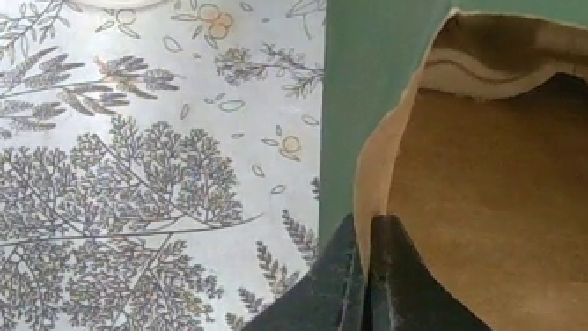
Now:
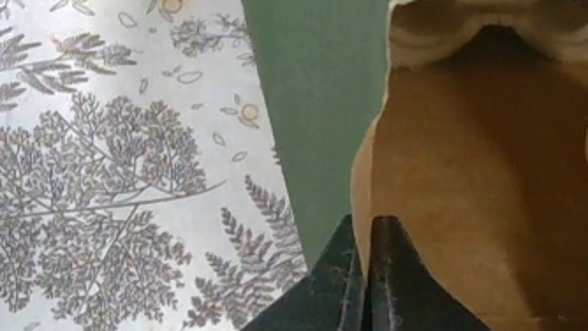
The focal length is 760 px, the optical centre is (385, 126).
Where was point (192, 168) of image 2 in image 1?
[229, 198]
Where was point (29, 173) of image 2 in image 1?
[63, 195]
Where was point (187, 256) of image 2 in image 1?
[219, 290]
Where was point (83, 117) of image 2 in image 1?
[122, 140]
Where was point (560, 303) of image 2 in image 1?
out of view
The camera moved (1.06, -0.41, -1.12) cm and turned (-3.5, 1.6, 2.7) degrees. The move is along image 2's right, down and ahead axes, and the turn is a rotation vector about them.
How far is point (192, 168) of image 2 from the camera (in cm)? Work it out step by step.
Same point in image 1: (229, 198)
Lens distortion: small
With the camera's turn undone = (229, 198) rotated by (3.5, -1.6, -2.7) degrees = (210, 159)
Disparity in x = 210 − 192 = 18 px
Pixels from centre = 210 − 385 = -175 px
Depth = (focal length × move right − pixels from centre × move ahead) ÷ disparity = (760 × 1.06 − (-175) × (-1.12)) ÷ 18 = (805.6 − 196) ÷ 18 = 609.6 ÷ 18 = 33.9 cm
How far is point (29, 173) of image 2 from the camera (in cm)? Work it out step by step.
Same point in image 1: (63, 195)
Lens distortion: small
With the camera's turn undone = (63, 195) rotated by (3.5, -1.6, -2.7) degrees = (42, 165)
Disparity in x = 42 − 29 = 13 px
Pixels from centre = 42 − 385 = -343 px
Depth = (focal length × move right − pixels from centre × move ahead) ÷ disparity = (760 × 1.06 − (-343) × (-1.12)) ÷ 13 = (805.6 − 384.16) ÷ 13 = 421.44 ÷ 13 = 32.4 cm
